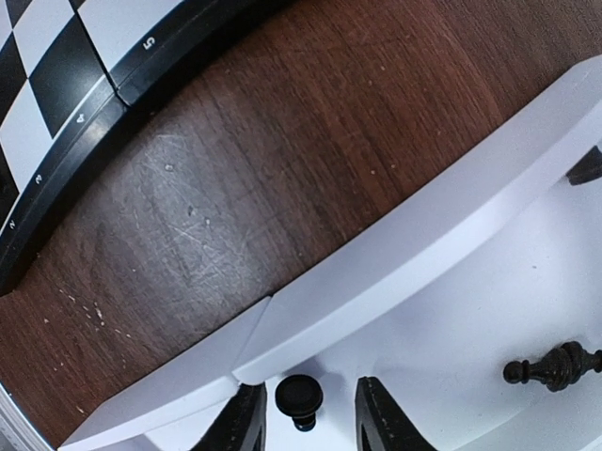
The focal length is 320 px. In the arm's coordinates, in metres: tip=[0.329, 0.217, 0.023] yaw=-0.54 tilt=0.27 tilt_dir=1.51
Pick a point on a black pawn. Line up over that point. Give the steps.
Black pawn: pixel (299, 399)
Spot straight below the gripper: (311, 393)
Gap right in the picture: about -0.003 m
Gap up in the picture: about -0.001 m
Picture right, in the arm's axes = (cos(yaw), sin(yaw)) = (cos(-0.54), sin(-0.54)) = (0.858, -0.514)
Picture up, in the arm's axes = (-sin(yaw), cos(yaw)) = (0.514, 0.858)
Move = gap right * picture right + gap up * picture up = -0.003 * (0.858, -0.514) + (-0.001) * (0.514, 0.858) = (-0.003, 0.001) m
Goal = tip + move = (0.329, 0.217) + (-0.003, 0.001) = (0.326, 0.218) m
Distance to move = sqrt((-0.003)^2 + 0.001^2) = 0.003 m
Lined up already (within 0.02 m)? 0.003 < 0.02, so yes
